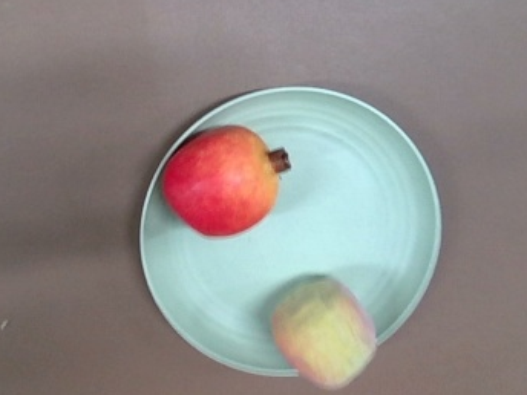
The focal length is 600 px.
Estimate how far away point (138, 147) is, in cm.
44.5
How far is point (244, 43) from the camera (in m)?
0.429
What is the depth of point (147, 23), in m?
0.422
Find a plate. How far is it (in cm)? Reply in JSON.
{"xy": [365, 205], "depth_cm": 46.0}
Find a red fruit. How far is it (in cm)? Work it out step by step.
Position in the image: (221, 181)
Edges: (193, 230), (252, 131)
Span in the image = √((252 − 193)² + (230 − 131)²) = 115 px
True span ≈ 8.0 cm
Depth = focal length × true span / span in the image = 600 × 8.0 / 115 = 41.7 cm
